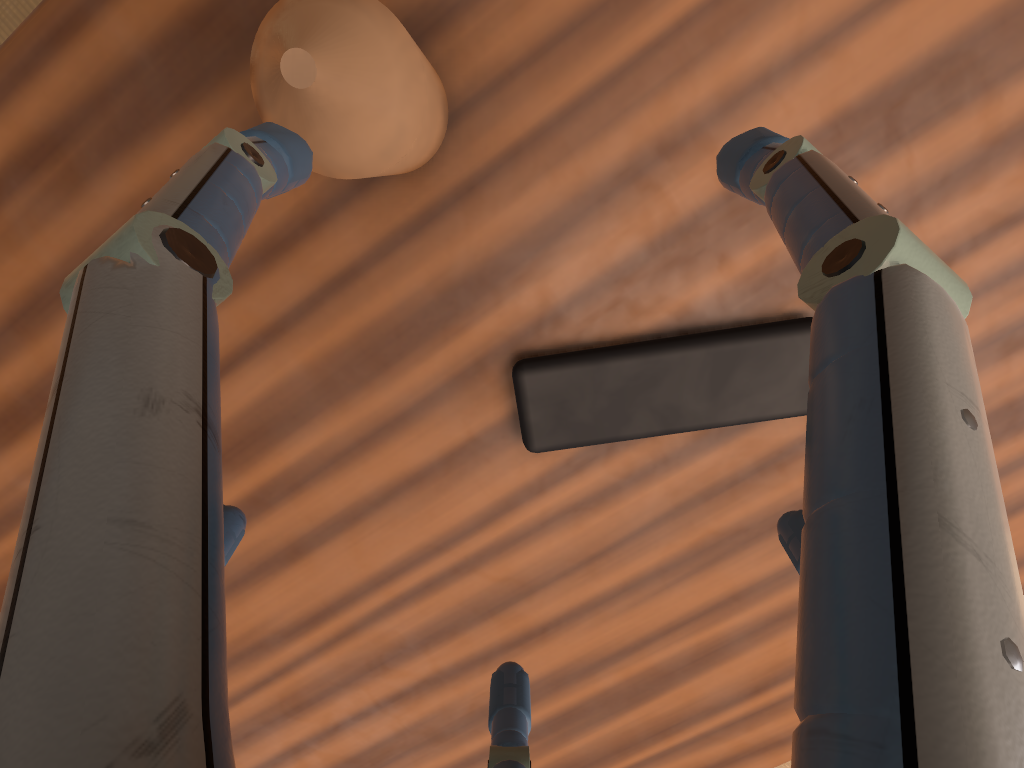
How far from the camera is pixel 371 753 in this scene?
0.450 meters

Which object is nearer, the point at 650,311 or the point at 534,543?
the point at 650,311

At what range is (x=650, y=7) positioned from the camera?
10.18 inches

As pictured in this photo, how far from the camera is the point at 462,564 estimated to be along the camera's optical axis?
379 mm

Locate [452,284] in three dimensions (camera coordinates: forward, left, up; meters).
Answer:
(0.306, 0.033, 0.056)

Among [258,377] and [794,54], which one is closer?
[794,54]

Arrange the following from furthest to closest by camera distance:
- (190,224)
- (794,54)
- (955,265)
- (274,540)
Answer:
(274,540) → (955,265) → (794,54) → (190,224)

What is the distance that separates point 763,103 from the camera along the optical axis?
27.5 centimetres

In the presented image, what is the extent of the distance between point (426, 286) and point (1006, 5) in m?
0.314

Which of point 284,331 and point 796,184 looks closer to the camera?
point 796,184

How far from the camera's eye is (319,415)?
335 millimetres

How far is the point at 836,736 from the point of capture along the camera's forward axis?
0.122ft

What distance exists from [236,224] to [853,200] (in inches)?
3.66

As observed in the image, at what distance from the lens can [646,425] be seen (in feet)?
1.054

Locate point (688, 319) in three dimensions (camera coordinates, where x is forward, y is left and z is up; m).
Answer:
(0.316, -0.102, 0.037)

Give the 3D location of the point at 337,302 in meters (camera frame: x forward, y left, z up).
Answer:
(0.309, 0.099, 0.046)

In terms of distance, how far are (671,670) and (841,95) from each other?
39.6 centimetres

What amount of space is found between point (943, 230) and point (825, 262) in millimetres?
309

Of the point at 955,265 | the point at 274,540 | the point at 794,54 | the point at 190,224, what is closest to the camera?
the point at 190,224

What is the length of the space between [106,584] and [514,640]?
40.8cm

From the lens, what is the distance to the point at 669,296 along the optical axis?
0.311 meters

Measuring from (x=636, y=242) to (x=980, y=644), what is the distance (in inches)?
11.07

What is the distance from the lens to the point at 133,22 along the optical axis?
257 mm
